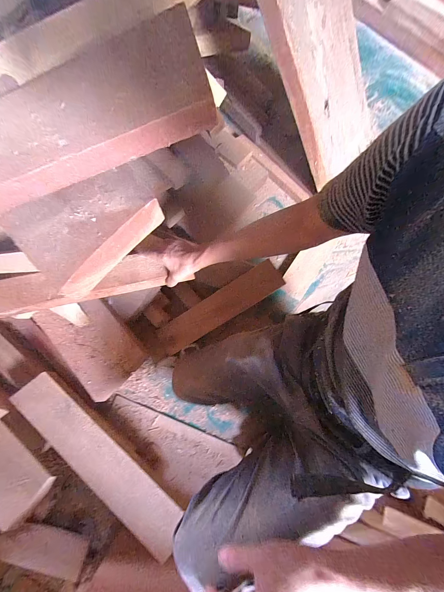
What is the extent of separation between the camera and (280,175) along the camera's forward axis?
102.6cm

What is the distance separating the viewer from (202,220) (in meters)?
0.83

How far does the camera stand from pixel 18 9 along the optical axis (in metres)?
0.49

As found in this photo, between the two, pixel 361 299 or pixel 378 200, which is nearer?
pixel 378 200

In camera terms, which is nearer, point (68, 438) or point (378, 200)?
point (378, 200)

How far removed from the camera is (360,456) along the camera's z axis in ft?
1.22

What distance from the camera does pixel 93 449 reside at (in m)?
0.54

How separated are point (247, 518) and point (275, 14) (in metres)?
1.07

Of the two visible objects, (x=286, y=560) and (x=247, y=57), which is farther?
(x=247, y=57)

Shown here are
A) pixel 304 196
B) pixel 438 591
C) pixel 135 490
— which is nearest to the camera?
pixel 438 591

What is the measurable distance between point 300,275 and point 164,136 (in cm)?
68.3

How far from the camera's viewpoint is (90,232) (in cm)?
38.0

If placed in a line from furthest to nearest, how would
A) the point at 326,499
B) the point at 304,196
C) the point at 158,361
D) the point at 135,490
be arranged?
the point at 304,196, the point at 158,361, the point at 135,490, the point at 326,499

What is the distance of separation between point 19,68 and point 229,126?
89.3 cm

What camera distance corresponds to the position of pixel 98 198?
0.40 metres

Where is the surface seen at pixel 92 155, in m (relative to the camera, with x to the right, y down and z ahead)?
(-0.157, -0.162, 0.308)

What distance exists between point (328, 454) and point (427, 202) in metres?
0.38

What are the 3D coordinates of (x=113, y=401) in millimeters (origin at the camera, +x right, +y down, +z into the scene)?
(-342, 341, 697)

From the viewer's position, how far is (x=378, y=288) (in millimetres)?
289

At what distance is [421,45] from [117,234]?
1999 millimetres

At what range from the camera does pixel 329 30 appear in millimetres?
866

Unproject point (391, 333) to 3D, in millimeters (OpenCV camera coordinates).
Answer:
(188, 47, 271)

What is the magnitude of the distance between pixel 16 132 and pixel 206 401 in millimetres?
598
